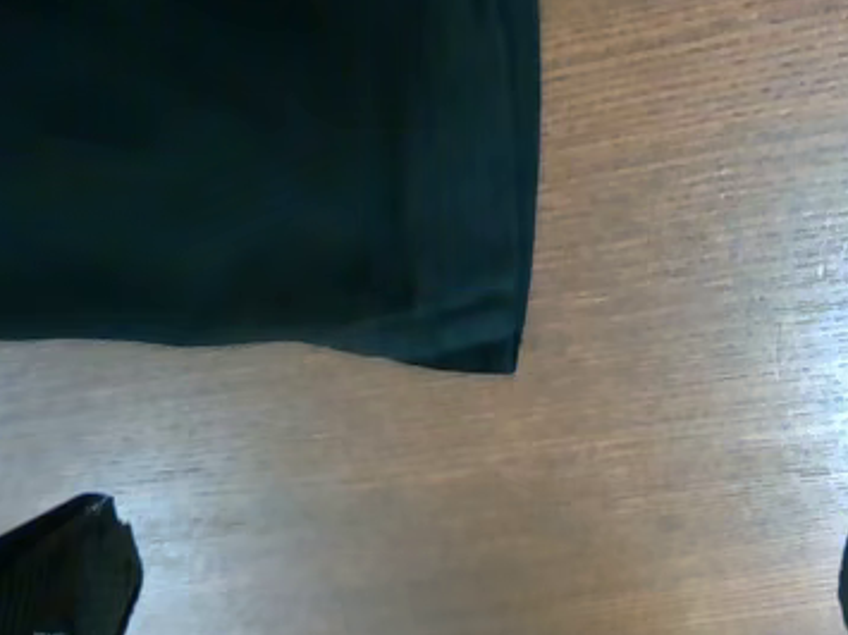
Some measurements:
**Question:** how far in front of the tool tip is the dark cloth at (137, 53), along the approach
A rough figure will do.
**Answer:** 127 mm

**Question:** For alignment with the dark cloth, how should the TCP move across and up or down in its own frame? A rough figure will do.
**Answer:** 90 mm to the left, 36 mm up

